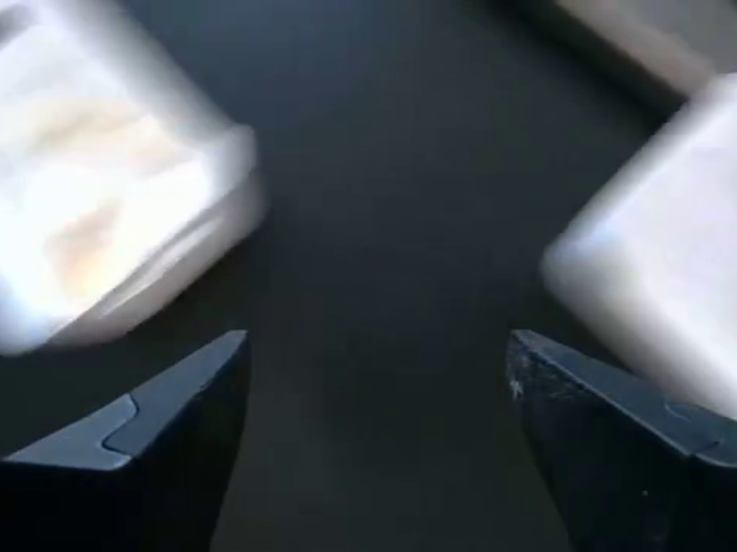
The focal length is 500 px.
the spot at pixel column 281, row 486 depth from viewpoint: 0.299 meters
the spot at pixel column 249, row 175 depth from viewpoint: 0.339 meters
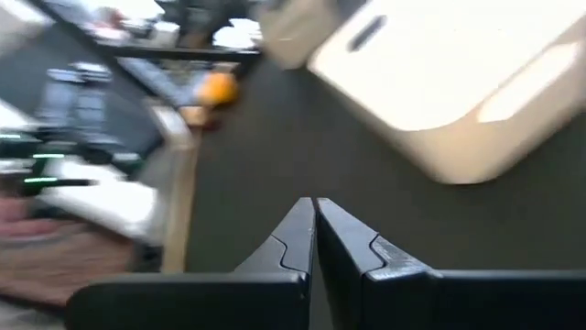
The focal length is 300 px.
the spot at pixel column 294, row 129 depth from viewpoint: 0.416 meters
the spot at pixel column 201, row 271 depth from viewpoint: 0.369 meters
